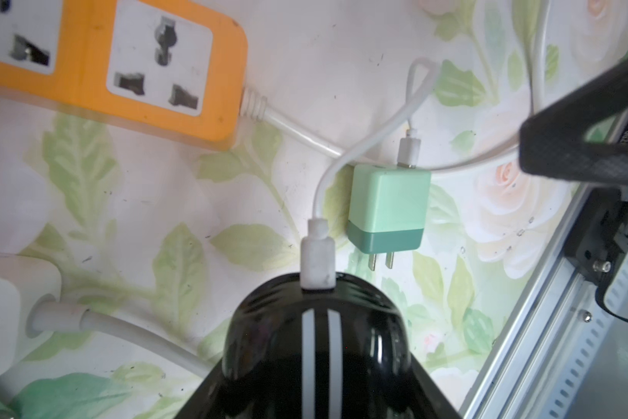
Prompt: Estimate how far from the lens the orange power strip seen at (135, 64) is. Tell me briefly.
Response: About 3.9 inches from the camera.

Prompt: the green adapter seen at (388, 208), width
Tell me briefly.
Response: About 1.7 inches, judging by the image.

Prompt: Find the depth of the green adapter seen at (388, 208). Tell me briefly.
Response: 5.6 inches from the camera.

